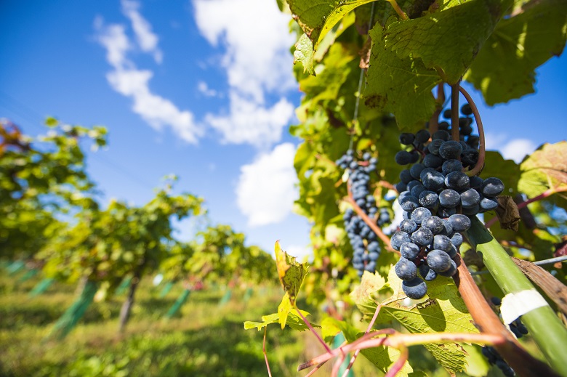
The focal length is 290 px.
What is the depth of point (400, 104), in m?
0.271
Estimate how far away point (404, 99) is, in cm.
26.7
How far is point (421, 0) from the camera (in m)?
0.226
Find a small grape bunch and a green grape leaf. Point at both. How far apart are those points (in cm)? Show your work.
Small grape bunch: at (437, 204), depth: about 20.7 cm
Green grape leaf: at (427, 316), depth: about 22.0 cm
Offset across the image: about 8.5 cm
Depth offset = 22.0 - 20.7 = 1.3 cm
Straight-line distance = sqrt(offset across the image^2 + depth offset^2) = sqrt(8.5^2 + 1.3^2) = 8.6 cm
